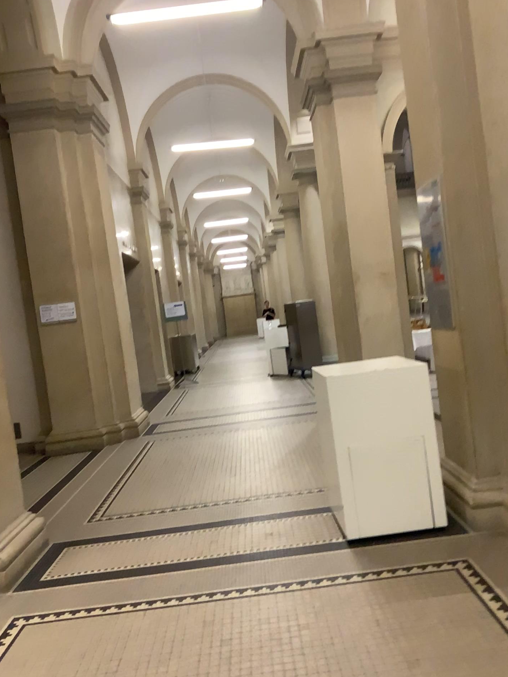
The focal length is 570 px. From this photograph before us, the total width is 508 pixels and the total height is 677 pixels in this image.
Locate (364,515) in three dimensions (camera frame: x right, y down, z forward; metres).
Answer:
(0.65, 1.04, 3.36)

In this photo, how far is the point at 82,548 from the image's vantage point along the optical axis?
148 inches

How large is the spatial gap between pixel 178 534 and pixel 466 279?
96.2 inches

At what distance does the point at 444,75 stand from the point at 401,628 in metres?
2.91

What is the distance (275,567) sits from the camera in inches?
125

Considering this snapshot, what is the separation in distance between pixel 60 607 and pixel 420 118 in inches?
135

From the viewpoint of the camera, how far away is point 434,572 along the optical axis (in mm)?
2879

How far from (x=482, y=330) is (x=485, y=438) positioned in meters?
0.63

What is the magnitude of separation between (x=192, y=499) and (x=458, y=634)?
97.3 inches

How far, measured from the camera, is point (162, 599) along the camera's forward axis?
9.70ft

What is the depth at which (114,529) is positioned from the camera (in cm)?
404

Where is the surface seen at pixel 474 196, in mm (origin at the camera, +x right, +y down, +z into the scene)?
(1261, -813, 3265)

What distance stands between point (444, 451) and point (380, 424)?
0.64 m

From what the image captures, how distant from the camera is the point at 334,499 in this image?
382cm

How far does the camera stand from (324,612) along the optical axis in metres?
2.64

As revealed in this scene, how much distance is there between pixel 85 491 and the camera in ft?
16.1

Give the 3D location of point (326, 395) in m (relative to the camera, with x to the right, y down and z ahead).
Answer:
(0.43, 0.34, 3.41)

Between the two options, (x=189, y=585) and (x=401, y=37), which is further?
(x=401, y=37)

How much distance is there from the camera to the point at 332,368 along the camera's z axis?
11.4 feet
